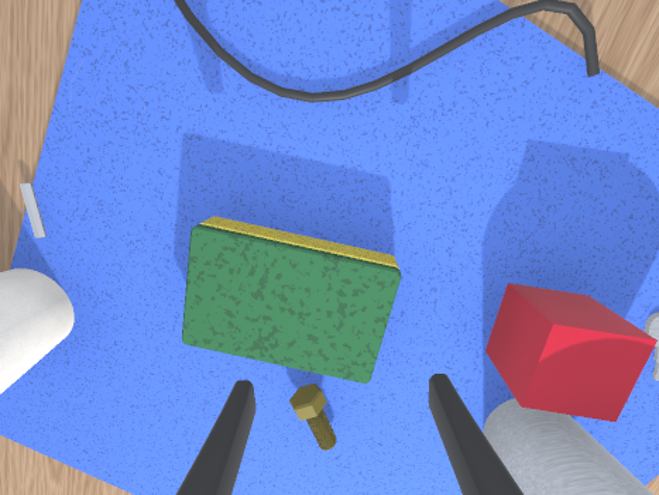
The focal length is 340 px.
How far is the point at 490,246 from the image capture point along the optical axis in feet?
0.583

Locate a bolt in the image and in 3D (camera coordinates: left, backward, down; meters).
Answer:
[312,411], at (0.010, -0.194, 0.094)

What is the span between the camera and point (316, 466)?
231mm

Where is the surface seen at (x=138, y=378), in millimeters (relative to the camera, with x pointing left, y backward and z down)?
(123, -218, 85)

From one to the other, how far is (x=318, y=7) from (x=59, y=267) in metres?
0.199

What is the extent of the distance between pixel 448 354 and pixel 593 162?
12.4 cm

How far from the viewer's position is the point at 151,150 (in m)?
0.174

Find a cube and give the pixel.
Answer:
(566,353)

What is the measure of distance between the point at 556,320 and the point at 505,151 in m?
0.081

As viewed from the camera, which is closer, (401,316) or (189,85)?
(189,85)

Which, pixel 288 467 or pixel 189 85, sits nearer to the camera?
pixel 189 85

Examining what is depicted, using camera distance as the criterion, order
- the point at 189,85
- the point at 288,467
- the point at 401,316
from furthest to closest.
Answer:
the point at 288,467 → the point at 401,316 → the point at 189,85

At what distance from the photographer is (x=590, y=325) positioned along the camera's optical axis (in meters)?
0.146

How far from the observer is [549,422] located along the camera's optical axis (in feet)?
0.592

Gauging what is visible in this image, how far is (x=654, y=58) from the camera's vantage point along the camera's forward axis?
0.493 ft

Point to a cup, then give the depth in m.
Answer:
(566, 467), 0.153 m

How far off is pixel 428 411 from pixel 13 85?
292 millimetres

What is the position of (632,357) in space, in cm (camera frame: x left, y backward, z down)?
(-13.0, -14.4, 4.7)

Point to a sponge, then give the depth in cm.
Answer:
(287, 298), 16.6 cm

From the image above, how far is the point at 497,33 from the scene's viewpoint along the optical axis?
0.149 metres

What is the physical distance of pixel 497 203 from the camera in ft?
0.561
